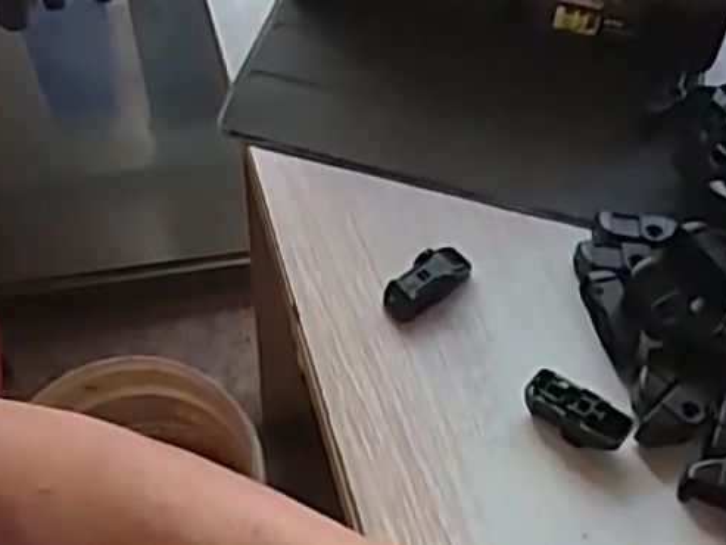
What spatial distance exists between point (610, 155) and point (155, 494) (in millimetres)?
320

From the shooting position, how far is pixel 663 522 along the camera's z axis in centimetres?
42.0

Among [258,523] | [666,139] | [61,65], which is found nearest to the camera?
[258,523]

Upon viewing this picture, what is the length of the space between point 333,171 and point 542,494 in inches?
7.89

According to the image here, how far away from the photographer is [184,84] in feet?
4.08

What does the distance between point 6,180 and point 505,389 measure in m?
1.06

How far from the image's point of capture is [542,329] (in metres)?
0.47

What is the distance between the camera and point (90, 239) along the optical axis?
146.2 centimetres

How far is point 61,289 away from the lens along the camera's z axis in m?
1.29

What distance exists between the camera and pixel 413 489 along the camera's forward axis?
0.42 meters

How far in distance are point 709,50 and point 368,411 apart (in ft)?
0.95

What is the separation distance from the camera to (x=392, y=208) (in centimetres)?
51.1

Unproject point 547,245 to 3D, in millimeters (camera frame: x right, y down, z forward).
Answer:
(93, -14, 500)

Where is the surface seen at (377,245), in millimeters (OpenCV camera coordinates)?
(7, -14, 501)

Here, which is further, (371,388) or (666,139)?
(666,139)

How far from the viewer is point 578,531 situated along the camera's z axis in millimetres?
415

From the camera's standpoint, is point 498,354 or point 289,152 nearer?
point 498,354

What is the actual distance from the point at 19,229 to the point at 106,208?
13.1 cm

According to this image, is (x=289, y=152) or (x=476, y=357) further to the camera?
(x=289, y=152)

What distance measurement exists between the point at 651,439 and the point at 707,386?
34mm

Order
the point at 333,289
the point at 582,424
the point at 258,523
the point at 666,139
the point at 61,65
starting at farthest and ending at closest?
the point at 61,65 > the point at 666,139 > the point at 333,289 > the point at 582,424 > the point at 258,523

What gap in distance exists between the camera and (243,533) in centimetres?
35.7

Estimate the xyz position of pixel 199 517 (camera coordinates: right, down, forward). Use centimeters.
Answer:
(-6.0, 8.9, 35.6)
